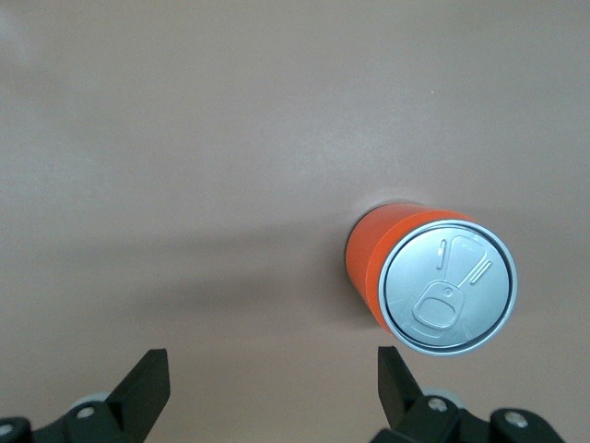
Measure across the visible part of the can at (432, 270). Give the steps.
Real span ≈ 16.4 cm
Edges: (388, 331), (470, 218)
Apparent span = √((470 - 388)² + (331 - 218)²) = 140 px
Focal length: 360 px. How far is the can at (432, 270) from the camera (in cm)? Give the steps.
Distance from the camera = focal length × real span / apparent span = 360 × 16.4 / 140 = 42.2 cm
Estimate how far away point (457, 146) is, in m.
0.597
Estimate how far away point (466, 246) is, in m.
0.413
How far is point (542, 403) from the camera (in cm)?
65.2
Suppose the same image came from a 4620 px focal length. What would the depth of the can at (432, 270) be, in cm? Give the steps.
Distance from the camera = focal length × real span / apparent span = 4620 × 16.4 / 140 = 541.2 cm
